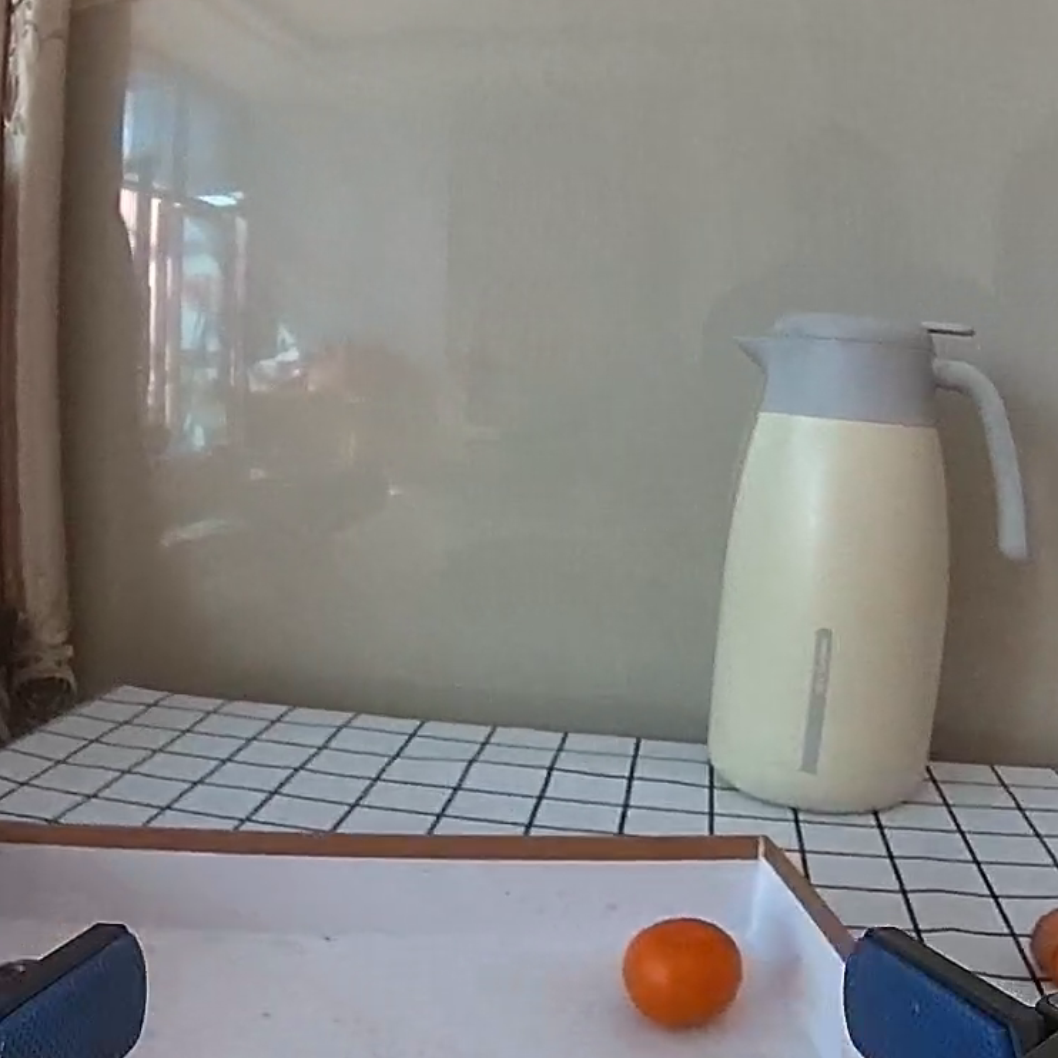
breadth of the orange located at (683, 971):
0.042 m
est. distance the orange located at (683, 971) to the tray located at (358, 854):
0.136 m
